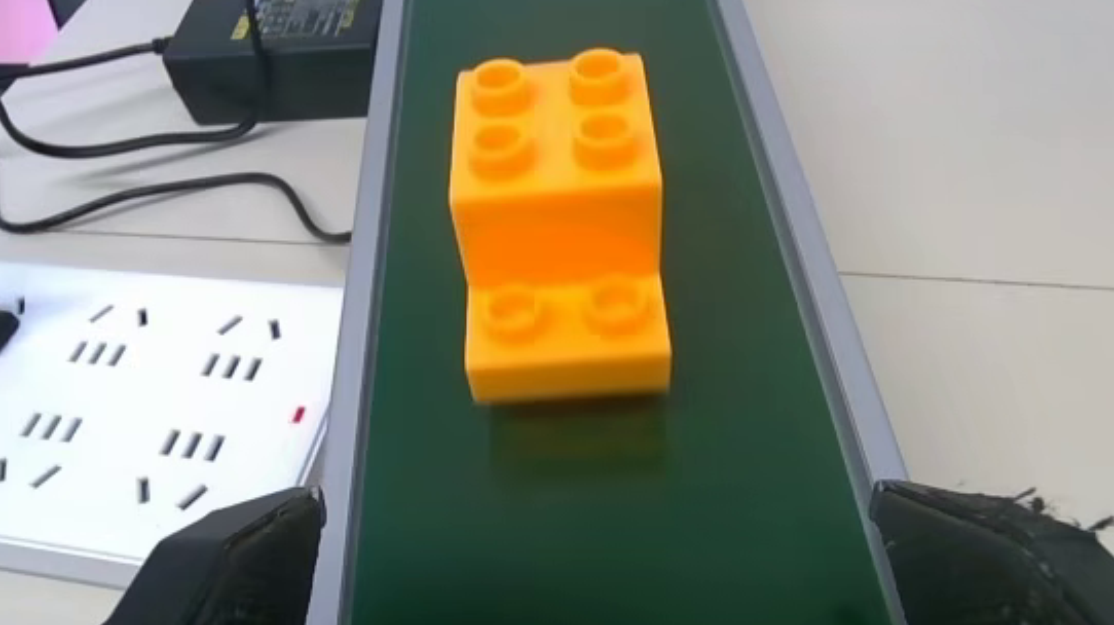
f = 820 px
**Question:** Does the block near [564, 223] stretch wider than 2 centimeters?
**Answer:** Yes.

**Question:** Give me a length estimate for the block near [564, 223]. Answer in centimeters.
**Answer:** Judging from the image, the block near [564, 223] is about 5.9 centimeters long.

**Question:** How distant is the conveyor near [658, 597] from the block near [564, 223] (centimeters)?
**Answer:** A straight line from the block near [564, 223] to the conveyor near [658, 597] would be 5.9 centimeters long.

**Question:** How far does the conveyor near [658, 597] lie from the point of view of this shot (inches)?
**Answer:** The conveyor near [658, 597] appears at a camera distance of 4.5 inches.

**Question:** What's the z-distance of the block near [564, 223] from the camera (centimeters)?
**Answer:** From the lens, the block near [564, 223] is about 12.7 centimeters away.

